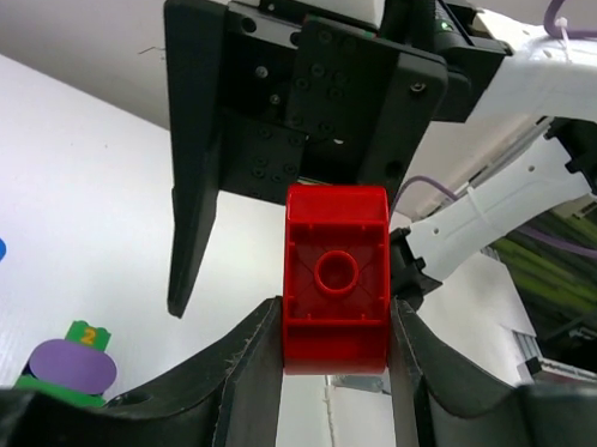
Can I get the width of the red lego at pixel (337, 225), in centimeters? 3.2 cm.
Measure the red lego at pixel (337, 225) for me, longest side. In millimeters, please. 59 mm.
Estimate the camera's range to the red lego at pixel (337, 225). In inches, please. 5.7 in.
